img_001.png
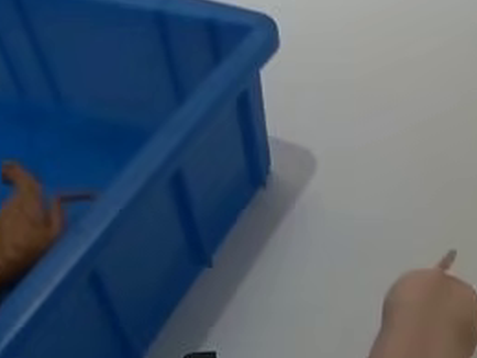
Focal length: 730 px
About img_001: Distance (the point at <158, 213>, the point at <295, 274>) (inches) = 2.5
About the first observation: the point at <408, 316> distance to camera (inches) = 7.7
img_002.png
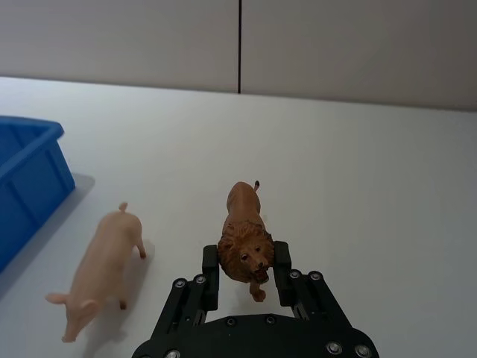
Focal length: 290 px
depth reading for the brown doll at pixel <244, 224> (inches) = 6.6
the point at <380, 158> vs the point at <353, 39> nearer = point at <380, 158>
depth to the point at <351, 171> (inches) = 13.3
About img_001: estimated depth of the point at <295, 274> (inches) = 10.8
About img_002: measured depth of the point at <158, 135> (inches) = 15.4
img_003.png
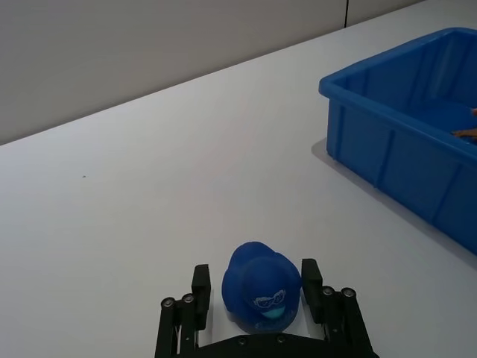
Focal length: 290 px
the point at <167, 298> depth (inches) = 6.3
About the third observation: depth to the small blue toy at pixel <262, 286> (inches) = 5.7
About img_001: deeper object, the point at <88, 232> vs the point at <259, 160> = point at <259, 160>
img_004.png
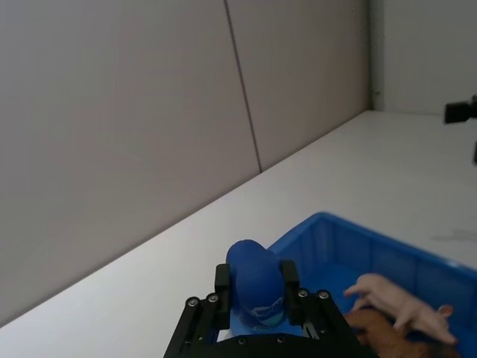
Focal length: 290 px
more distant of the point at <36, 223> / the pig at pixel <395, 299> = point at <36, 223>
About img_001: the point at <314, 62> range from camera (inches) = 14.7
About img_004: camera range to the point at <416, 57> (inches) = 26.8
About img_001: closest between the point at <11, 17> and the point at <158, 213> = point at <158, 213>
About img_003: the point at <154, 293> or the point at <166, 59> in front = point at <154, 293>
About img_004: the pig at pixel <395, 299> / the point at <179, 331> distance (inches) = 8.8
